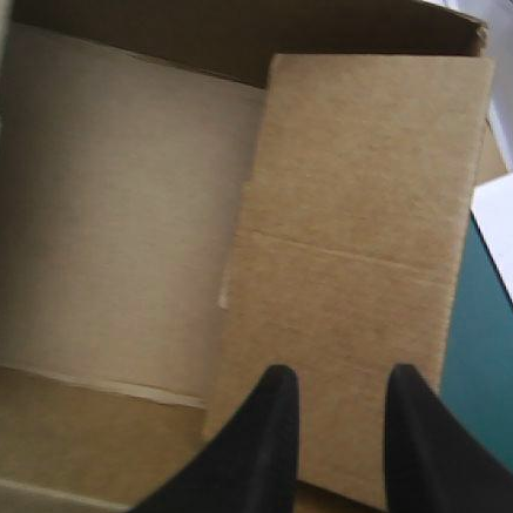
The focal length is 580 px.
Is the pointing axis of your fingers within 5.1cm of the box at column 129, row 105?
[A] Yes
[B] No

[B] No

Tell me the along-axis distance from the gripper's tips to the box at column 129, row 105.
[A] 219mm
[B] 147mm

[A] 219mm

